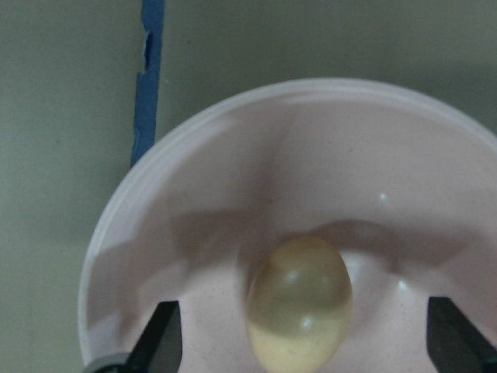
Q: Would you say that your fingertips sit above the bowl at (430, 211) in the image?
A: No.
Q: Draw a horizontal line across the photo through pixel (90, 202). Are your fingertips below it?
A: Yes.
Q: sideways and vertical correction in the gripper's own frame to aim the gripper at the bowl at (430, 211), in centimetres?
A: 5.4 centimetres right, 3.8 centimetres up.
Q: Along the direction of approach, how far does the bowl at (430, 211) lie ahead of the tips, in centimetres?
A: About 1.1 centimetres.
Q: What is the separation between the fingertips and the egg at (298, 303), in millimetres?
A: About 7 millimetres.
